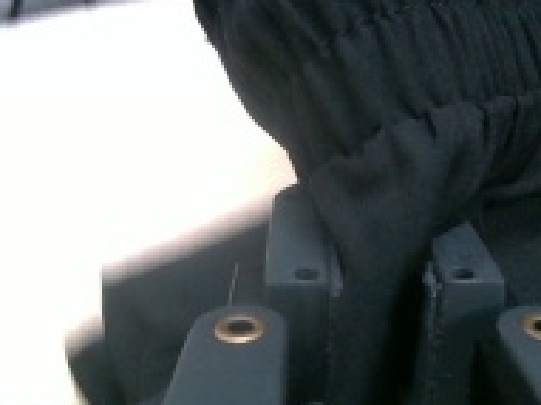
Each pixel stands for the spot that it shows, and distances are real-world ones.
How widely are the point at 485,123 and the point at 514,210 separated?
0.031 metres

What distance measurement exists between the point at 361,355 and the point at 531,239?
6.0 centimetres

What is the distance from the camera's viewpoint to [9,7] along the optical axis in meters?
1.460

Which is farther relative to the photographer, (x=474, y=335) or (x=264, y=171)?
(x=264, y=171)

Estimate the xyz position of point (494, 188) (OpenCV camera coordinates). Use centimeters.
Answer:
(4.4, -0.3, 11.9)

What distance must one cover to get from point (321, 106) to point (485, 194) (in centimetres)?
4.1

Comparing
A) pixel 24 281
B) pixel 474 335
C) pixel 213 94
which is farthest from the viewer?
pixel 213 94

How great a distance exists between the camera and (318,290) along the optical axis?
0.273ft

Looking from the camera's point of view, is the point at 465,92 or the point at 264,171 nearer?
the point at 465,92

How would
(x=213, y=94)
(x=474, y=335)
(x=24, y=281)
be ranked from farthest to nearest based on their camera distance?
1. (x=213, y=94)
2. (x=24, y=281)
3. (x=474, y=335)

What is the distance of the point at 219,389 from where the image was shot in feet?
0.206

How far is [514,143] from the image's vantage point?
11.5cm

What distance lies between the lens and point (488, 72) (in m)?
0.110

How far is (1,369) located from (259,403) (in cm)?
19.7

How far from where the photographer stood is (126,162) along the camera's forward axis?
306 millimetres

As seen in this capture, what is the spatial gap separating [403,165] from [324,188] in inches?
0.51

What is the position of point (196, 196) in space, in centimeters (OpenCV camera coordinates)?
(-3.5, -0.3, 29.7)

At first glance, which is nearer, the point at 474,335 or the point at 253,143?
the point at 474,335

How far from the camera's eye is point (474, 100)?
10.6 centimetres

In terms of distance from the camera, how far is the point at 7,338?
236 millimetres

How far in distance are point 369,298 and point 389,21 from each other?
43mm

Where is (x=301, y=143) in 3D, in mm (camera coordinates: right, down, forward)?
(6, -11, 109)

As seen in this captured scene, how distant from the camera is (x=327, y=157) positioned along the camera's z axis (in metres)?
0.103
